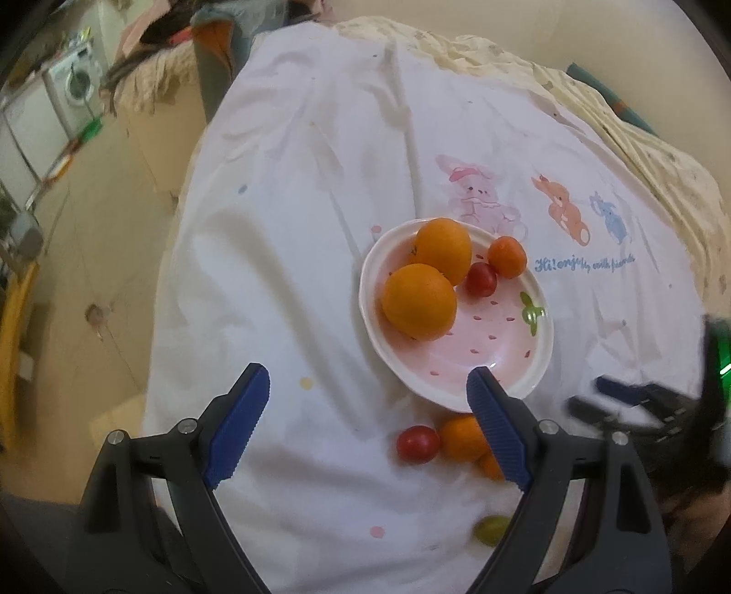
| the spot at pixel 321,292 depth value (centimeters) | 22.2 |
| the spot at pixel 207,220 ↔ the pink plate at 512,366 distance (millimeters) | 318 |
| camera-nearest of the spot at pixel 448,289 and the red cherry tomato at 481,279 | spot at pixel 448,289 |
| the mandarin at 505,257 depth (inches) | 9.9 |
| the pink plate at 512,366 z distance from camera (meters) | 0.234 |
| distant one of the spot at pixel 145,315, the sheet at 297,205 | spot at pixel 145,315 |
